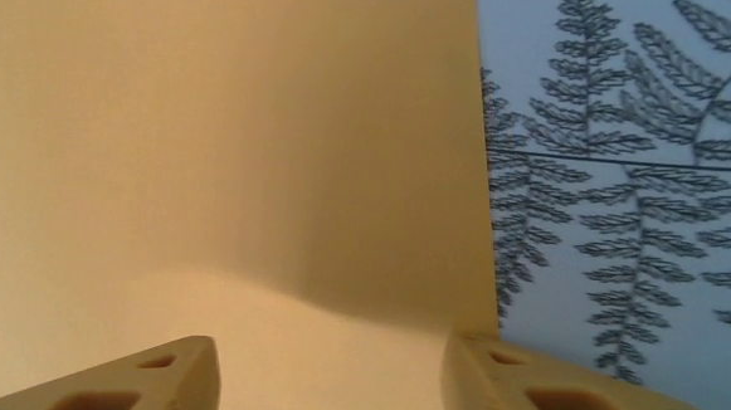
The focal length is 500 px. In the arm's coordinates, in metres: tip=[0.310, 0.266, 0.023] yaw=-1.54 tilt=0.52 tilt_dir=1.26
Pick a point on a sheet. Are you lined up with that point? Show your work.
Sheet: at (203, 91)
Where the gripper would land: (355, 332)
Error right in the picture ≈ -0.035 m
Error up in the picture ≈ 0.048 m
Picture right, in the arm's axes = (cos(yaw), sin(yaw)) = (cos(-1.54), sin(-1.54)) = (0.031, -1.000)
Picture up, in the arm's axes = (-sin(yaw), cos(yaw)) = (1.000, 0.031)
Move = error right × picture right + error up × picture up = -0.035 × (0.031, -1.000) + 0.048 × (1.000, 0.031) = (0.047, 0.036) m
New position = tip + move = (0.310, 0.266) + (0.047, 0.036) = (0.357, 0.302) m
Length of the move = √(0.047² + 0.036²) = 0.059 m
Lined up (within 0.02 m)? 0.059 ≥ 0.02, so no
